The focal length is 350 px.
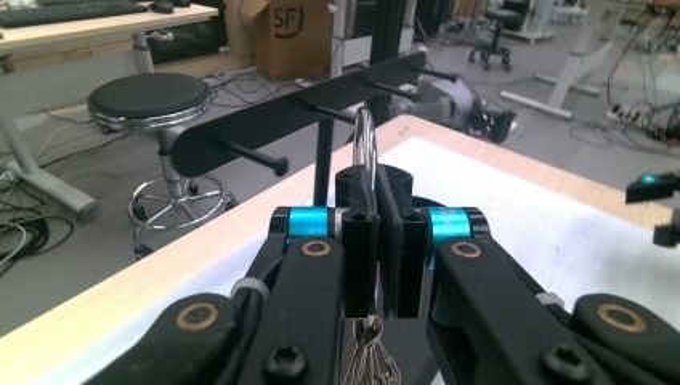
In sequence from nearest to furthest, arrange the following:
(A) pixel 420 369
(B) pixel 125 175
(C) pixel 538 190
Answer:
(A) pixel 420 369 → (C) pixel 538 190 → (B) pixel 125 175

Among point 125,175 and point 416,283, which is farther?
point 125,175

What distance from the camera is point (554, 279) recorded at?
0.354m

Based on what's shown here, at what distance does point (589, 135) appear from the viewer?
6.876ft

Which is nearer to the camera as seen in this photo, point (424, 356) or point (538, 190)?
point (424, 356)

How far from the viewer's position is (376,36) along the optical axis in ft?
4.116

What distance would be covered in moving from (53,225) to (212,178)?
0.561 m

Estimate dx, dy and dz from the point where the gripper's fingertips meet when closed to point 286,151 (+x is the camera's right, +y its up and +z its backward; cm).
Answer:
(-27.9, 21.2, -163.3)

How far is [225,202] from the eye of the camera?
129.0 centimetres

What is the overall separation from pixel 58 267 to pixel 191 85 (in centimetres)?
70.5

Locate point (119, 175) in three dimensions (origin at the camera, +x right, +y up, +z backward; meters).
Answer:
(-0.931, 0.071, -1.459)

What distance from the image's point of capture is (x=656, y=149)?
6.568ft

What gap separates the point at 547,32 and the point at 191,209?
14.987 feet

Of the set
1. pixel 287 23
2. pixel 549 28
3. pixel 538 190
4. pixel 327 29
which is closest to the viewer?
pixel 538 190

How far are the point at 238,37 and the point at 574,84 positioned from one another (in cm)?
259.4

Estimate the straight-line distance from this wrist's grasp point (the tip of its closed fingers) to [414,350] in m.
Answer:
0.207

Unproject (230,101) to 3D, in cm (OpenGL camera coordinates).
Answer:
(-67.8, 55.8, -214.3)

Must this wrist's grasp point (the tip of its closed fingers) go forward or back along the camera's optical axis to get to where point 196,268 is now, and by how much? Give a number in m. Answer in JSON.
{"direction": "forward", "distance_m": 0.231}

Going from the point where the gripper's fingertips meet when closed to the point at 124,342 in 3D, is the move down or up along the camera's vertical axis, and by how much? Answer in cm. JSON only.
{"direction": "down", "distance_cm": 11.1}

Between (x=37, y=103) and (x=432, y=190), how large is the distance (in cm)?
154.5

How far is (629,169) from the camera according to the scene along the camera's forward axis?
5.914 ft

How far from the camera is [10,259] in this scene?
1081 mm

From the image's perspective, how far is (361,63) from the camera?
2167mm

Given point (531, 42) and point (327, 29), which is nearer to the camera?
point (327, 29)

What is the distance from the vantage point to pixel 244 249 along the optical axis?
371 mm

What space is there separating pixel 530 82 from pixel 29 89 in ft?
10.223

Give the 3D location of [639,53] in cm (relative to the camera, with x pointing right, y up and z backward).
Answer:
(295.9, 137.3, -342.2)
